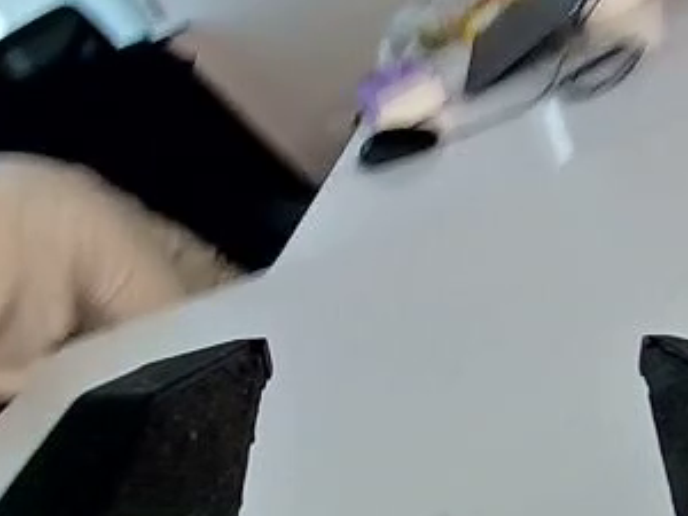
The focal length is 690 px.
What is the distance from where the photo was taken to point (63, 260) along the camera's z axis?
3.032 feet

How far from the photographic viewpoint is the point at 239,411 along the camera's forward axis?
9.3 cm

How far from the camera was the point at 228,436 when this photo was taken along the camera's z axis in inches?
3.50

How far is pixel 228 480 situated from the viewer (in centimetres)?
8.8

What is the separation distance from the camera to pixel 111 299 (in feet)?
3.051

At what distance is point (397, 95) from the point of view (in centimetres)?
89.2

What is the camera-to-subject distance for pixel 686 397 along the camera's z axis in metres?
0.079

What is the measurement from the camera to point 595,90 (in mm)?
727

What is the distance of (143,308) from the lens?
36.85 inches
